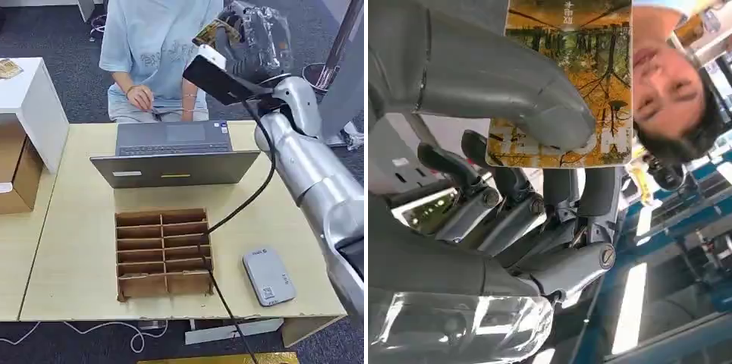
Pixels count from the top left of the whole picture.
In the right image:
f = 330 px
which one is more distant the spot at [723, 253] or the spot at [693, 29]
It's the spot at [693, 29].
whats closer to the camera the spot at [723, 19] or the spot at [712, 244]
Going with the spot at [712, 244].
the depth at the spot at [728, 19] (cm)?
It's 210 cm away.
What's the distance between the spot at [723, 253] and the spot at [712, 244] (cm)?
They're about 7 cm apart.
Straight-line distance, the spot at [723, 19] to the spot at [728, 19] (cm)?
About 3 cm apart.
